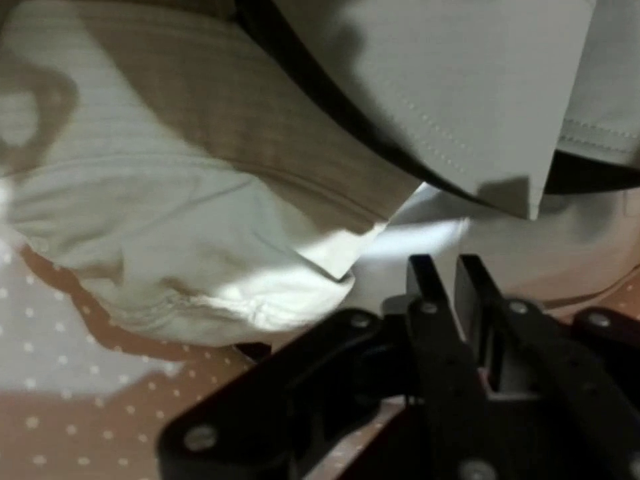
The green hat located at [463, 100] lies at roughly 0.166m from the camera.
Of the surface at [397, 443] and the surface at [512, 170], the shallower in depth is the surface at [397, 443].
The distance between the lens and the surface at [121, 295] is 0.213m.
